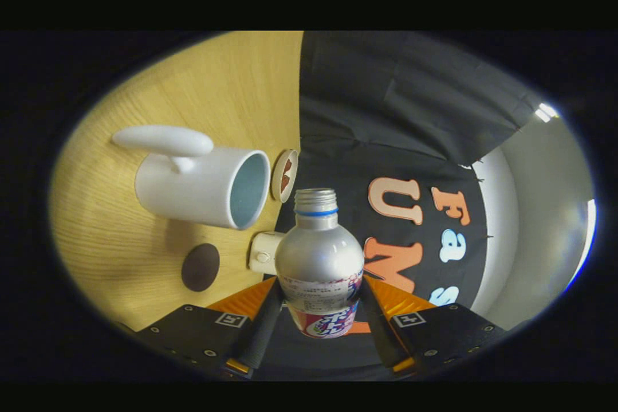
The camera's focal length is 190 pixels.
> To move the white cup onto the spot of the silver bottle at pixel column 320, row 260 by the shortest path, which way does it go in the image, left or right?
right
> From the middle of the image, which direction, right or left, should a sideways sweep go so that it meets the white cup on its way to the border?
left
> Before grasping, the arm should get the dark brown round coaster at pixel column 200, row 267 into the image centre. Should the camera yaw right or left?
left
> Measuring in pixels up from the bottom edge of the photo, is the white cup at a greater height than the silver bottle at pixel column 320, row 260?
yes
